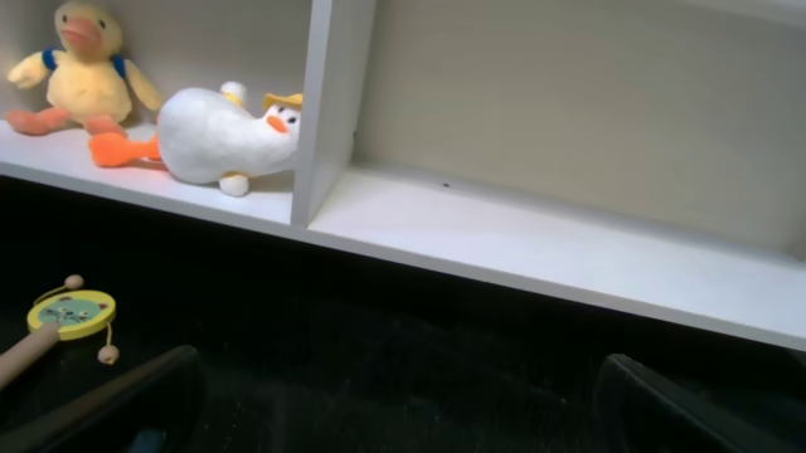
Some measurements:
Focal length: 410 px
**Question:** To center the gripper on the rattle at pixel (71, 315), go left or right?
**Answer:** left

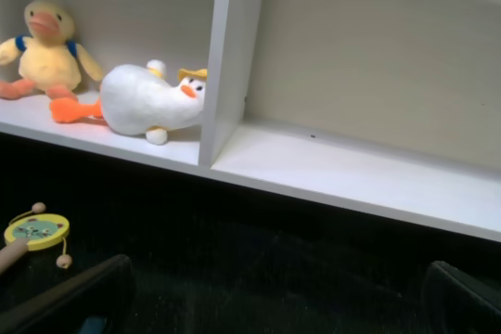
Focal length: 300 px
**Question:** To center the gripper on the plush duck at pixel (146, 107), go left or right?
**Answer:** left

